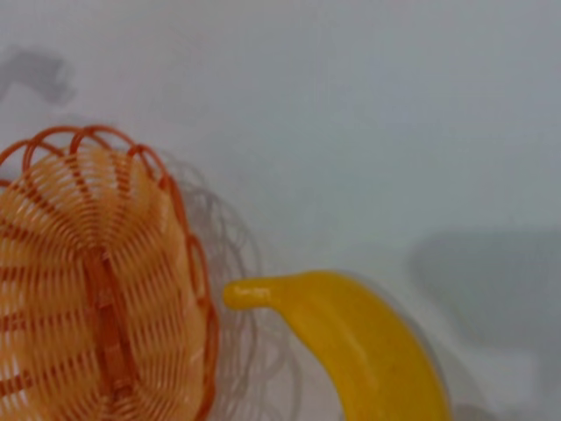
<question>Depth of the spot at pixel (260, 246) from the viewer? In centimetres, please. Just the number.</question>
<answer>28.4</answer>
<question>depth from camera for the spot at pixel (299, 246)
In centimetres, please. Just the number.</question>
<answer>27.9</answer>
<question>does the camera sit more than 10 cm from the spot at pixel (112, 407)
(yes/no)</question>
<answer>Yes</answer>
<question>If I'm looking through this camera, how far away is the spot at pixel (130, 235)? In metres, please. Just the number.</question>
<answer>0.282</answer>
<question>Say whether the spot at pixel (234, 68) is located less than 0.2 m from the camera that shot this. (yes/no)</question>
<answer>No</answer>
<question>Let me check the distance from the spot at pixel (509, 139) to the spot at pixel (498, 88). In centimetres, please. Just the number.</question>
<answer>3.4</answer>
